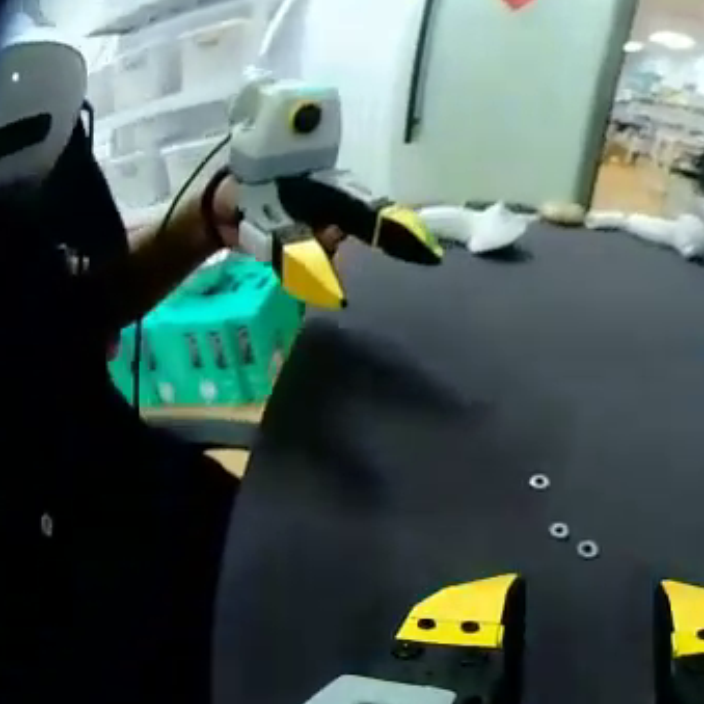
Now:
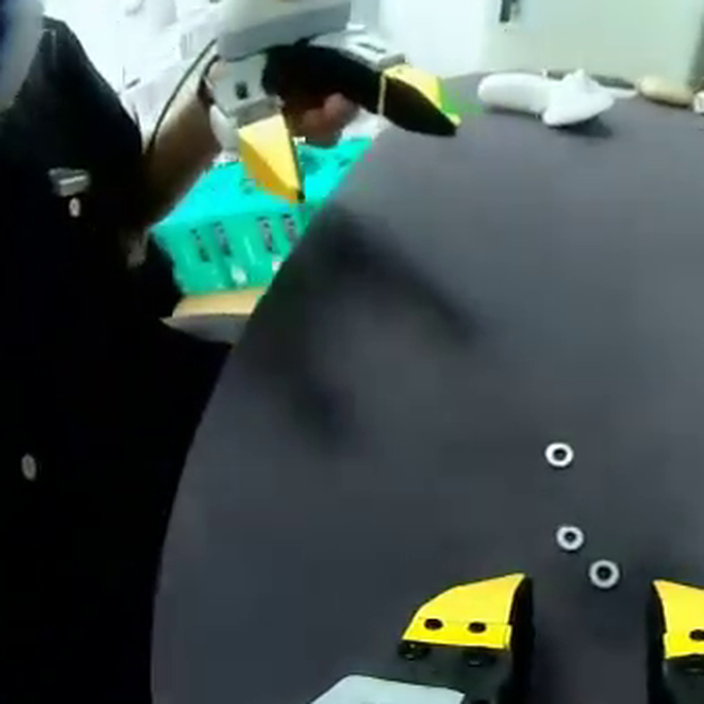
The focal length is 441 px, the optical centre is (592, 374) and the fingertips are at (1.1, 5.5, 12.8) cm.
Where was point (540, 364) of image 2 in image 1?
[510, 430]
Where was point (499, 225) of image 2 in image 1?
[460, 334]
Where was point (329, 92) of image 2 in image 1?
[328, 222]
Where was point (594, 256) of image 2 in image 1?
[535, 352]
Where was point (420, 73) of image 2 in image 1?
[408, 214]
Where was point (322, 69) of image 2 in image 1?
[324, 202]
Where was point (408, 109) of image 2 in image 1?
[399, 243]
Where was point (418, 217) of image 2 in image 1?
[395, 328]
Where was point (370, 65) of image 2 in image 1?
[366, 204]
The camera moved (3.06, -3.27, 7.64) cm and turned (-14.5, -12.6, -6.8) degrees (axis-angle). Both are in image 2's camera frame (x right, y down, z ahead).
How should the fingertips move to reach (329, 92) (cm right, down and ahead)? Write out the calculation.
Match in image 1: (328, 222)
Lens distortion: too large to triangulate
Estimated depth ≈ 16.9 cm
Right of the camera ≈ -14.2 cm
Down from the camera ≈ -15.2 cm
Offset = (right, down, depth) − fingertips = (-14.2, -15.2, 16.9) − (1.1, 5.5, 12.8) = (-15.3, -20.7, 4.1) cm
Would the fingertips close on that exact spot? no
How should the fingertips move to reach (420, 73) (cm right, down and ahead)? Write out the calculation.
Match in image 1: (408, 214)
Lens distortion: too large to triangulate
Estimated depth ≈ 16.3 cm
Right of the camera ≈ -8.3 cm
Down from the camera ≈ -14.5 cm
Offset = (right, down, depth) − fingertips = (-8.3, -14.5, 16.3) − (1.1, 5.5, 12.8) = (-9.4, -20.0, 3.5) cm
Would the fingertips close on that exact spot? no
